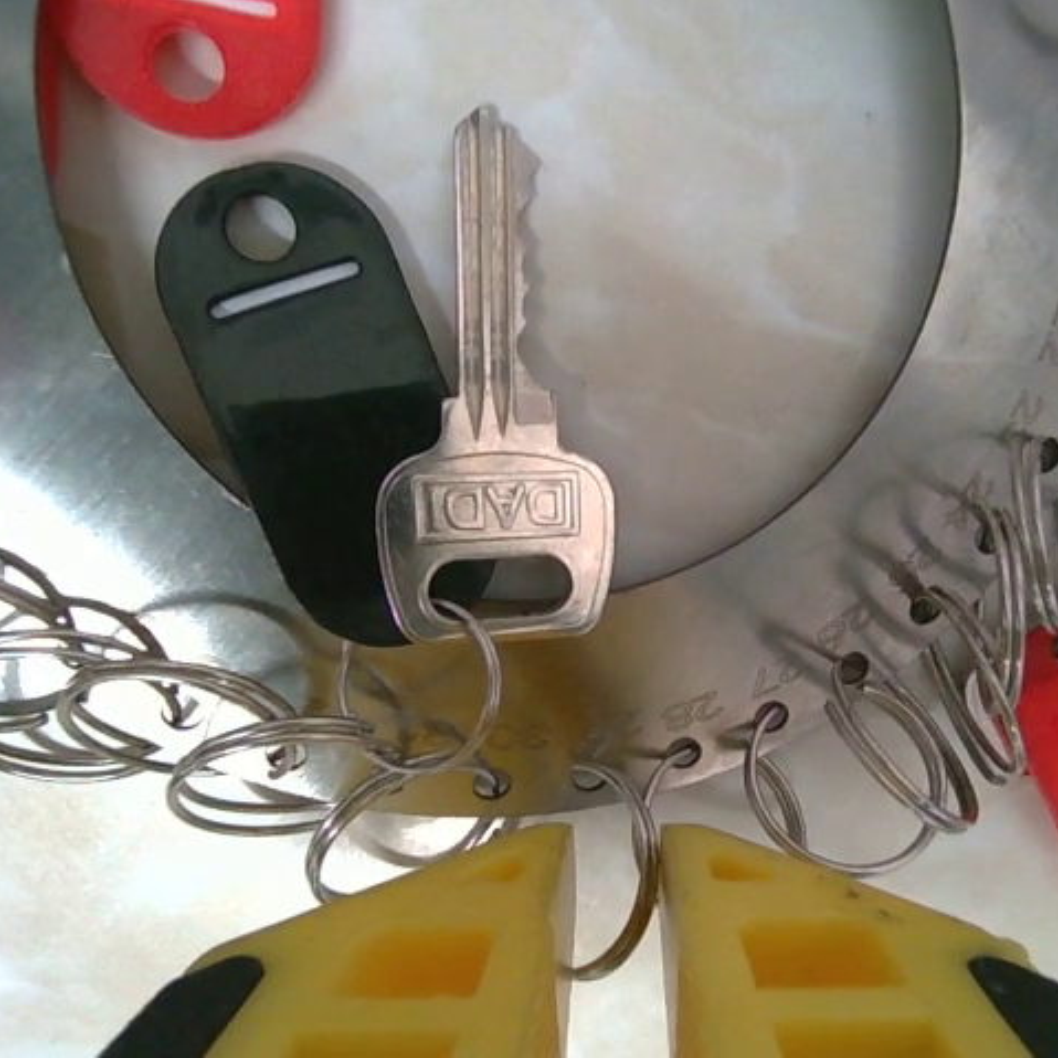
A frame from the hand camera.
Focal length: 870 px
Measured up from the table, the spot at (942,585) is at 0cm.
